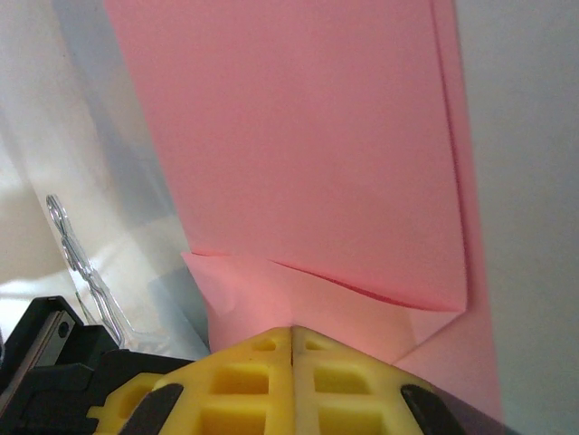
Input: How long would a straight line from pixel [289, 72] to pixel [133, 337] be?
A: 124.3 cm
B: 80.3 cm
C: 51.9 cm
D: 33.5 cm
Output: D: 33.5 cm
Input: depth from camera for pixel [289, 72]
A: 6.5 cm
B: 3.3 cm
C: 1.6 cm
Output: A: 6.5 cm
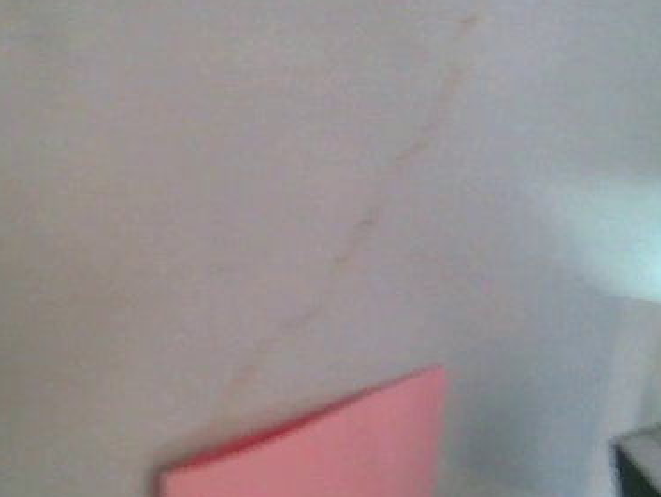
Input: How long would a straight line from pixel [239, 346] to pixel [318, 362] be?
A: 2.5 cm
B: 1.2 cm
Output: A: 2.5 cm
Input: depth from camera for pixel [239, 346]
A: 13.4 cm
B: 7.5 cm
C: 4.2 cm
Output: A: 13.4 cm
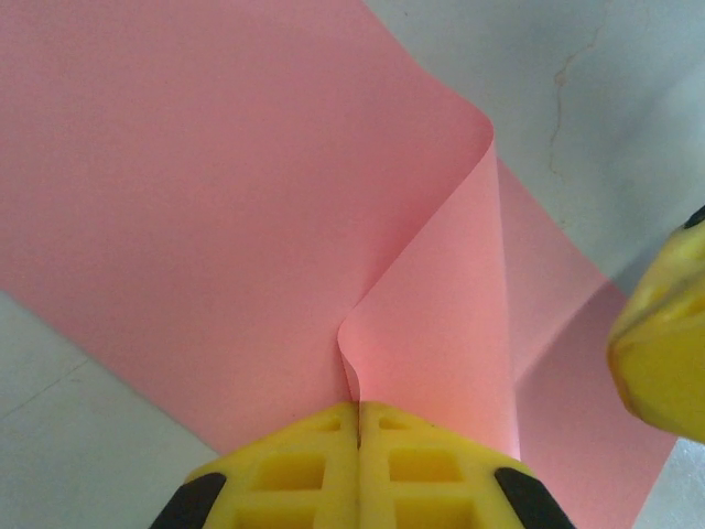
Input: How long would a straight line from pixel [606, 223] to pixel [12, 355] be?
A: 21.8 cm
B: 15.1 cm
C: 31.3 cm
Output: B: 15.1 cm
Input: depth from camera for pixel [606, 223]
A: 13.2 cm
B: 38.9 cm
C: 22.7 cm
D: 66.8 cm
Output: A: 13.2 cm
